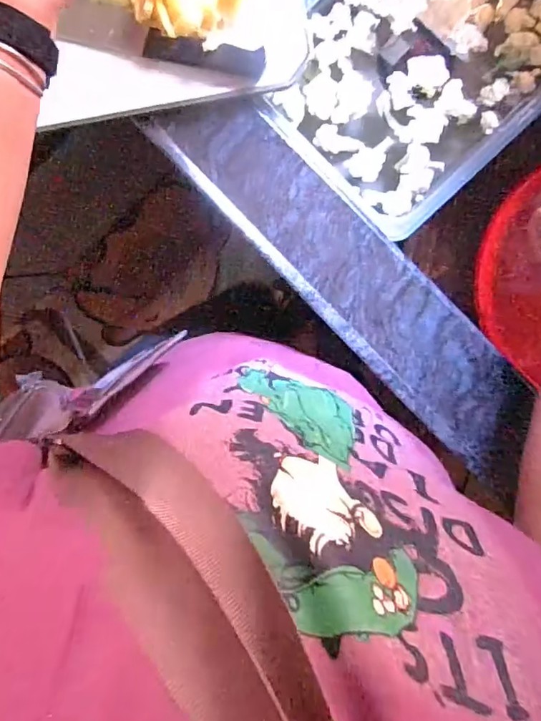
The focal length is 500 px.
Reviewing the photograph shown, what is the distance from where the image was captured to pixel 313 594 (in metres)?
0.21

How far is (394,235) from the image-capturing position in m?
0.49

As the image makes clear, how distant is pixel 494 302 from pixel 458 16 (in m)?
0.30

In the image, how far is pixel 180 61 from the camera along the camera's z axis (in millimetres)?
413

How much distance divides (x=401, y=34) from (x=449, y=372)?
1.103 feet

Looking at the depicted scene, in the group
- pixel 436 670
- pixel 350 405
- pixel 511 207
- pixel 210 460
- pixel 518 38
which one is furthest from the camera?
pixel 511 207

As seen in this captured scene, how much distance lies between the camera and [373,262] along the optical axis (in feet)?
1.55

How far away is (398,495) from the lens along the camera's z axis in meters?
0.28

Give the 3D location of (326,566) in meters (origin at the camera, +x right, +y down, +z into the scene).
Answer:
(0.021, 0.076, 0.215)

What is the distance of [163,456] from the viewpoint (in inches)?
9.64

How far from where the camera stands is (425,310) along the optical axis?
0.48 meters

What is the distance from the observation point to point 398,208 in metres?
0.50

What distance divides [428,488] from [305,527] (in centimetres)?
10.6

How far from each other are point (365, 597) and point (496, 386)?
338mm

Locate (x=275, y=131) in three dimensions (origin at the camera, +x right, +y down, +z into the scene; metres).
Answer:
(0.005, -0.215, 0.440)

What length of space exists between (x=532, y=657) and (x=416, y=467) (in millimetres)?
112

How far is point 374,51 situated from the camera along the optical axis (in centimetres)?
46.7

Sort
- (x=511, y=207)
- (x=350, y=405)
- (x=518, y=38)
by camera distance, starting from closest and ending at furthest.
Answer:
(x=350, y=405)
(x=518, y=38)
(x=511, y=207)

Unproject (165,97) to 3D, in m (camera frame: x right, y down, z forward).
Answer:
(-0.097, -0.243, 0.422)

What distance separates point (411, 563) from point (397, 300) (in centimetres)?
28.7

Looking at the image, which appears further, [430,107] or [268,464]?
[430,107]

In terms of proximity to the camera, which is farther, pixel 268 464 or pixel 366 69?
pixel 366 69

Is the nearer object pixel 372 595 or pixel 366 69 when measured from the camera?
pixel 372 595
